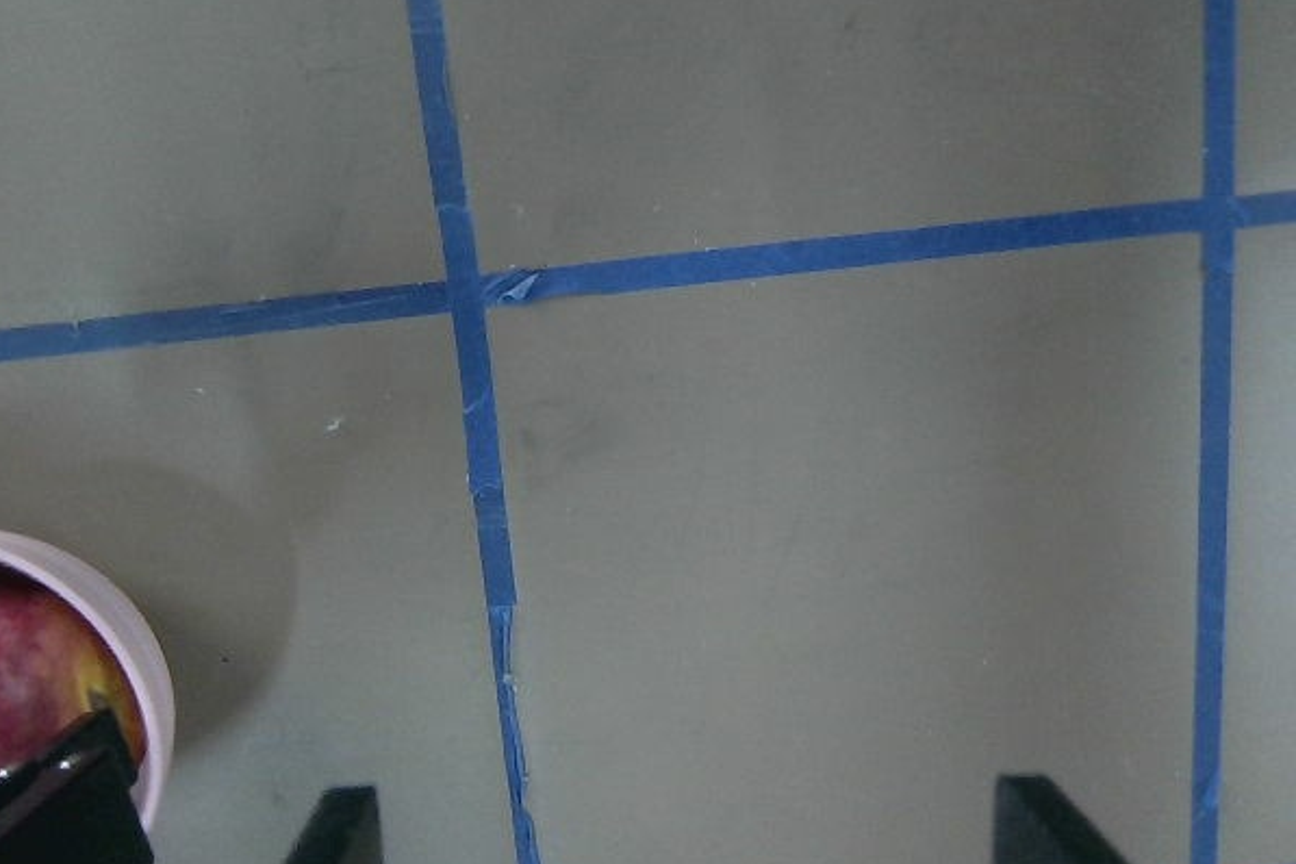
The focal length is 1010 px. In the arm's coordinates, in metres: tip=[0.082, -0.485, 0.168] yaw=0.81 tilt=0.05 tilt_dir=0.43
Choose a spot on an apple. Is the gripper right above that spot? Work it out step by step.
Apple: pixel (9, 665)
Where the gripper would land: (623, 559)
Gap right in the image ≈ -0.164 m
Gap up in the image ≈ -0.009 m
Image right, in the arm's axes = (cos(yaw), sin(yaw)) = (cos(0.81), sin(0.81)) = (0.689, 0.724)
Image up, in the arm's axes = (-sin(yaw), cos(yaw)) = (-0.724, 0.689)
Move = gap right × image right + gap up × image up = -0.164 × (0.689, 0.724) + (-0.009) × (-0.724, 0.689) = (-0.106, -0.125) m
Target = tip + move = (0.082, -0.485) + (-0.106, -0.125) = (-0.024, -0.610) m
Distance to move = √((-0.106)² + (-0.125)²) = 0.164 m
Lined up (within 0.02 m)? 0.164 ≥ 0.02, so no
